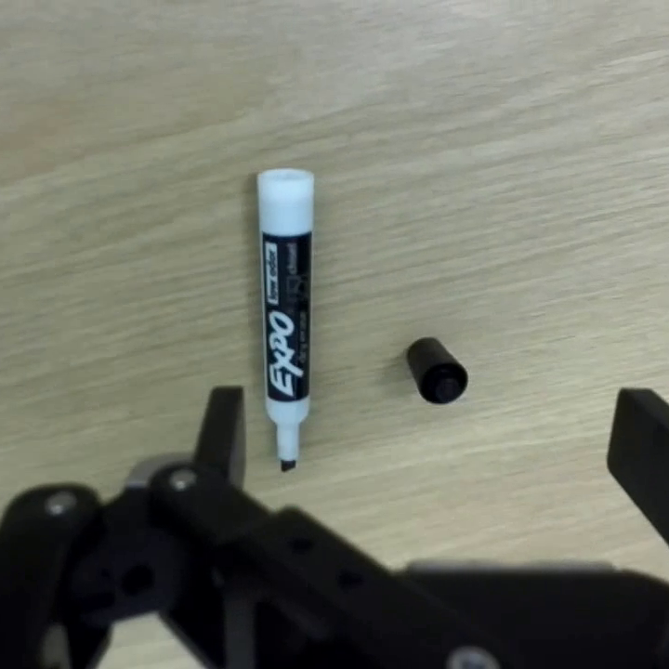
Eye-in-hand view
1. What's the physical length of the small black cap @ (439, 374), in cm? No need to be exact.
The longest side of the small black cap @ (439, 374) is approximately 3 cm.
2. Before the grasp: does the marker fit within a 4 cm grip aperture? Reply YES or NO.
YES
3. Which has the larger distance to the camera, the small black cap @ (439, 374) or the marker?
Between the small black cap @ (439, 374) and the marker, the one lying at greater depth is the small black cap.
